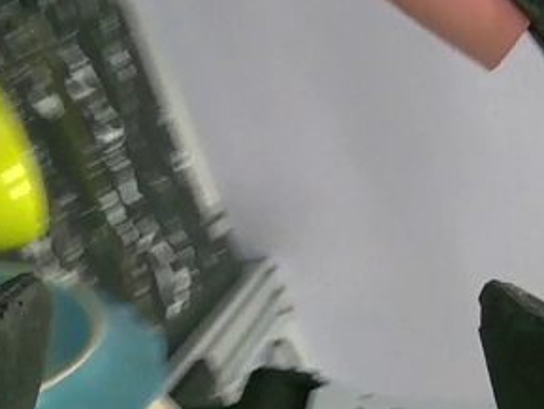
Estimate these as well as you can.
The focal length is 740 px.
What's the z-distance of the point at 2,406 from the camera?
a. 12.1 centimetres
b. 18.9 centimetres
a.
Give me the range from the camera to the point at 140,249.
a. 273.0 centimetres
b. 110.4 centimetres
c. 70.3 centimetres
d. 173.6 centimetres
c.
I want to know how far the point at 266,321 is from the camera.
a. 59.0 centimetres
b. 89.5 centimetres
b.
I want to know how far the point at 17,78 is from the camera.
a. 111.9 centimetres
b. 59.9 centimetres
b.
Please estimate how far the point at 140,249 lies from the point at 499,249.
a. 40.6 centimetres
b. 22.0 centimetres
a.
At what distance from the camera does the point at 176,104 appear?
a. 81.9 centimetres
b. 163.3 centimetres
a.
